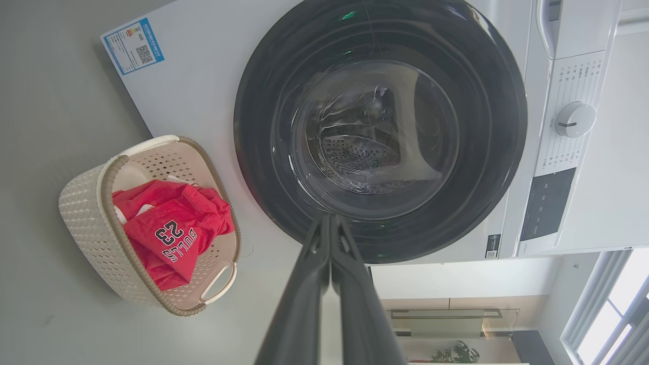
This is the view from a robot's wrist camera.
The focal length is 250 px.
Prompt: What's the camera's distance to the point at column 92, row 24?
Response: About 15.1 in

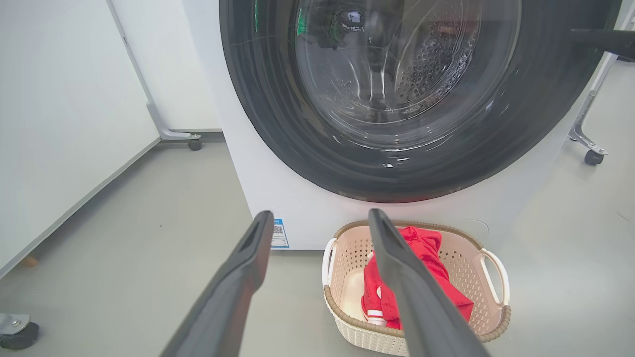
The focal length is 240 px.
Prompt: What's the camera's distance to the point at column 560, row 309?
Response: About 19.8 in

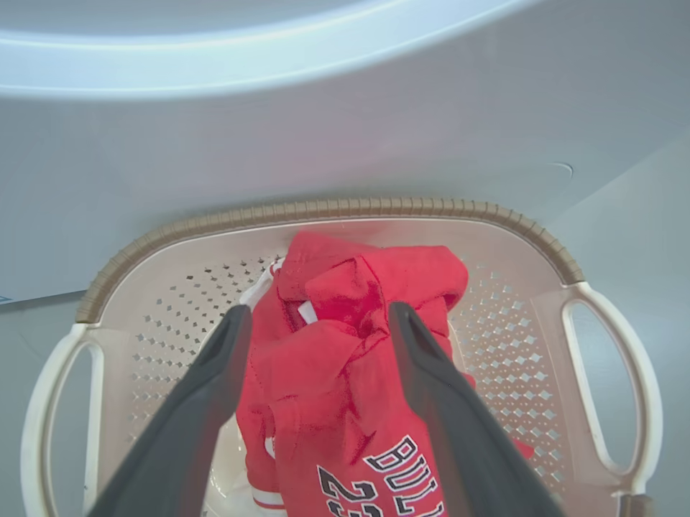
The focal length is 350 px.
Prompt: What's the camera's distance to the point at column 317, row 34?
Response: About 5.0 in

